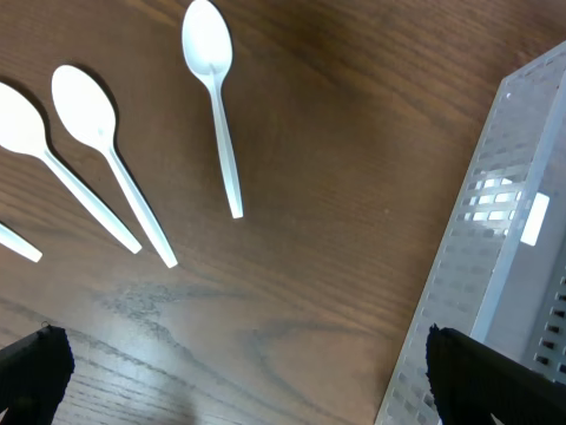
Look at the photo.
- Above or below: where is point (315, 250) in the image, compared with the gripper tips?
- Point (315, 250) appears above the gripper tips in the image.
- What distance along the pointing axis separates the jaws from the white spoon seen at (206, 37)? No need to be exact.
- About 25 cm along the axis.
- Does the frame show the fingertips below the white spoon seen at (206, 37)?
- Yes.
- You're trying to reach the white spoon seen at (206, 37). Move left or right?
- The white spoon seen at (206, 37)? left.
